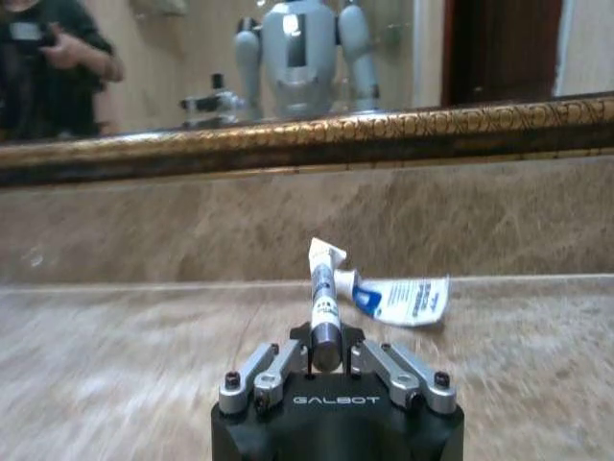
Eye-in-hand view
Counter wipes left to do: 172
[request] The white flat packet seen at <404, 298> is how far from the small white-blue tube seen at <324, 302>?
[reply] The real-world distance between the small white-blue tube seen at <324, 302> and the white flat packet seen at <404, 298> is approximately 0.188 m.
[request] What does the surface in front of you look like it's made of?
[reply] Brownish marble or similar stone
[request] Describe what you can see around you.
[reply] My black and silver gripper is at a brownish stone counter, with a slim tube between its fingers and a white and blue tube lying just beyond. Behind the counter is a mirror in an ornate frame, reflecting a pale robot body and a person in dark clothing.
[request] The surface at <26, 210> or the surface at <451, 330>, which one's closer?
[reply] Out of the surface at <451, 330> and the surface at <26, 210>, closest to the camera is the surface at <451, 330>.
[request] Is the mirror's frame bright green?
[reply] No, it's gold and dark brown
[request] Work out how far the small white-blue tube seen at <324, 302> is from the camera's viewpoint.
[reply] From where the picture was taken, the small white-blue tube seen at <324, 302> is about 0.226 m away.
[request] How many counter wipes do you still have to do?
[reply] 172 wipes
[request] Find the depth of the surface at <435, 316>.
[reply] The distance between the lens and the surface at <435, 316> is 0.337 m.
